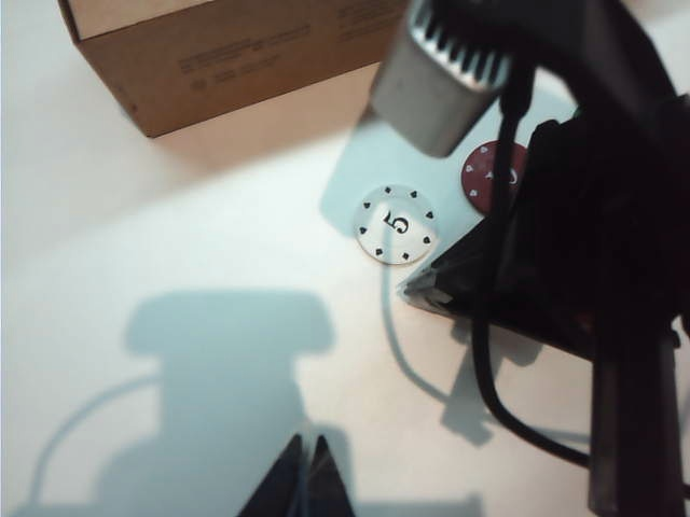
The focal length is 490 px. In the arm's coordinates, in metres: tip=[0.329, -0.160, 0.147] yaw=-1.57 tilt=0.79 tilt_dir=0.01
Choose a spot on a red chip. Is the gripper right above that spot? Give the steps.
Red chip: at (478, 169)
Where the gripper would land: (331, 427)
Offset right in the image ≈ 0.066 m
Offset up in the image ≈ 0.120 m
Image right, in the arm's axes = (cos(yaw), sin(yaw)) = (cos(-1.57), sin(-1.57)) = (0.001, -1.000)
Image up, in the arm's axes = (-sin(yaw), cos(yaw)) = (1.000, 0.001)
Move = offset right × image right + offset up × image up = 0.066 × (0.001, -1.000) + 0.120 × (1.000, 0.001) = (0.120, -0.066) m
Target = tip + move = (0.329, -0.160) + (0.120, -0.066) = (0.449, -0.226) m
Length of the move = √(0.120² + (-0.066)²) = 0.137 m
Lined up (within 0.02 m)? 0.137 ≥ 0.02, so no
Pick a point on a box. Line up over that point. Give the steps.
Box: at (180, 61)
Where the gripper would land: (331, 427)
Offset right in the image ≈ -0.064 m
Offset up in the image ≈ 0.141 m
Image right, in the arm's axes = (cos(yaw), sin(yaw)) = (cos(-1.57), sin(-1.57)) = (0.001, -1.000)
Image up, in the arm's axes = (-sin(yaw), cos(yaw)) = (1.000, 0.001)
Move = offset right × image right + offset up × image up = -0.064 × (0.001, -1.000) + 0.141 × (1.000, 0.001) = (0.141, 0.064) m
Target = tip + move = (0.329, -0.160) + (0.141, 0.064) = (0.470, -0.096) m
Length of the move = √(0.141² + 0.064²) = 0.155 m
Lined up before moving (within 0.02 m)? 0.155 ≥ 0.02, so no
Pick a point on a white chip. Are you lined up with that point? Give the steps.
White chip: at (396, 218)
Where the gripper would land: (331, 427)
Offset right in the image ≈ 0.027 m
Offset up in the image ≈ 0.094 m
Image right, in the arm's axes = (cos(yaw), sin(yaw)) = (cos(-1.57), sin(-1.57)) = (0.001, -1.000)
Image up, in the arm's axes = (-sin(yaw), cos(yaw)) = (1.000, 0.001)
Move = offset right × image right + offset up × image up = 0.027 × (0.001, -1.000) + 0.094 × (1.000, 0.001) = (0.094, -0.027) m
Target = tip + move = (0.329, -0.160) + (0.094, -0.027) = (0.423, -0.187) m
Length of the move = √(0.094² + (-0.027)²) = 0.098 m
Lined up (within 0.02 m)? 0.098 ≥ 0.02, so no
